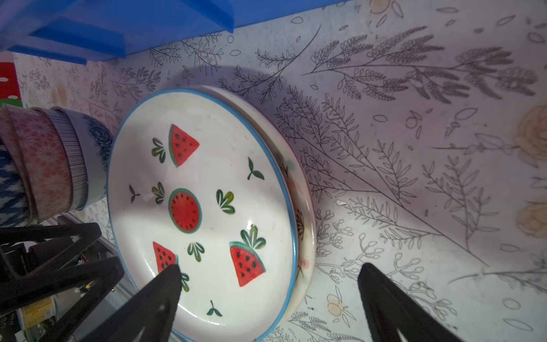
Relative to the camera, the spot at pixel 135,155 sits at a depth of 7.4in.
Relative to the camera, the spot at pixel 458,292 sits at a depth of 4.5in.
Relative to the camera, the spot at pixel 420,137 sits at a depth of 4.4in.
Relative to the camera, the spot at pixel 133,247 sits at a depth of 8.1in.
